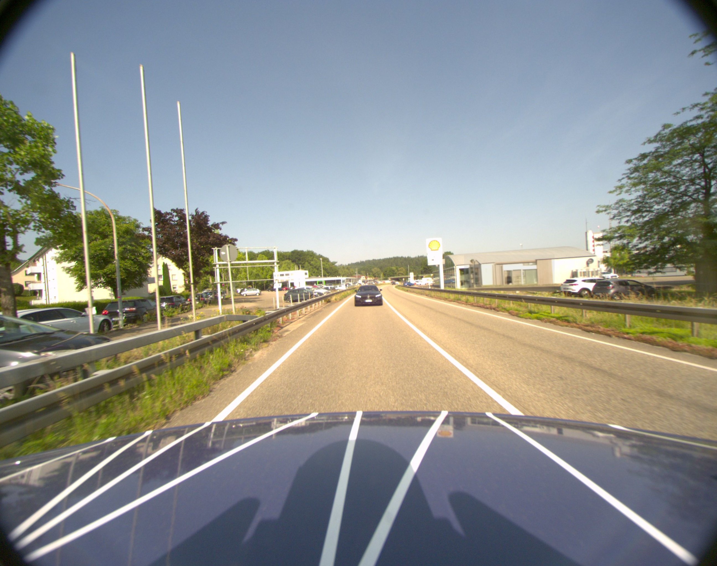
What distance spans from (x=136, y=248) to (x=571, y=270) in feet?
207

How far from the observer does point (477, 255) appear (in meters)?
44.9

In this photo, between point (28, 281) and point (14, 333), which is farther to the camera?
point (28, 281)

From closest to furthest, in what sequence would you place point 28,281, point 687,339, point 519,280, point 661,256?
point 687,339, point 661,256, point 519,280, point 28,281

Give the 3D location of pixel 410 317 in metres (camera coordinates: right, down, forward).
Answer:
(2.37, 1.47, 11.79)

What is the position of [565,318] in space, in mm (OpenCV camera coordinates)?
(7333, 1156, 8972)

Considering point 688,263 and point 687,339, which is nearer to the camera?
point 687,339

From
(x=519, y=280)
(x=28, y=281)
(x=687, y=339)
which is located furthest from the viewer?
(x=28, y=281)

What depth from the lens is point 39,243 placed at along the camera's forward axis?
28.9 ft

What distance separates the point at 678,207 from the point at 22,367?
35.2 meters

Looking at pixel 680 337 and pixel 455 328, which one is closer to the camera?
pixel 680 337

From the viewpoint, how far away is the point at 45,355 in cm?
426

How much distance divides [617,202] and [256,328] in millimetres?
26828

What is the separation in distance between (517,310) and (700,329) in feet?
22.3

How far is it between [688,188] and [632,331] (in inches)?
807

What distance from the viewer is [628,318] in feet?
20.6

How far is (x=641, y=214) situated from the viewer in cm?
1992

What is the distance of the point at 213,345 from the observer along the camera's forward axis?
481 cm

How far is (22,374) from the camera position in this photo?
390 cm

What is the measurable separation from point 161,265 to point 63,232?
7000 centimetres

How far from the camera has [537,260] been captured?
132ft

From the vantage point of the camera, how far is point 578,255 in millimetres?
39592

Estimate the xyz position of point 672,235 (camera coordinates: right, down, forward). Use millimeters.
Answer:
(20695, -3334, 16685)
